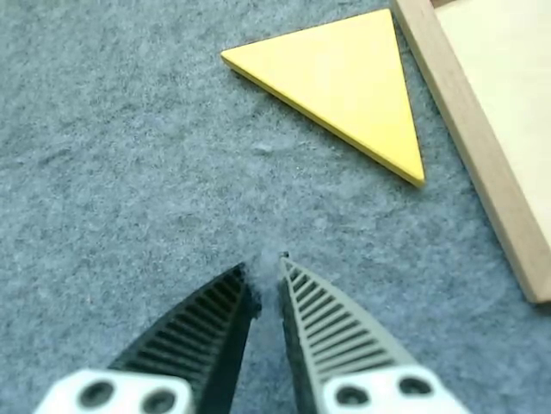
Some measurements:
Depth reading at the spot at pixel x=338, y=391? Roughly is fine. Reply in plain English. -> It's roughly 75 mm from the lens.
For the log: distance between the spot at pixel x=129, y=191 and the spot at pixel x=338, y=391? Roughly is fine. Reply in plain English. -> My estimate is 130 mm.
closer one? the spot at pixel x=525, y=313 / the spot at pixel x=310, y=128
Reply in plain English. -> Closer: the spot at pixel x=525, y=313
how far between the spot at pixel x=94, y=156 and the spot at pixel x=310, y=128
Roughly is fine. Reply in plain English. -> ~101 mm
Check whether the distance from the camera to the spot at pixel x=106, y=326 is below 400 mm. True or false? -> true
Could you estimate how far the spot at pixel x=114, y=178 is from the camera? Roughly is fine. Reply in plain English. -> The spot at pixel x=114, y=178 sits about 175 mm away.
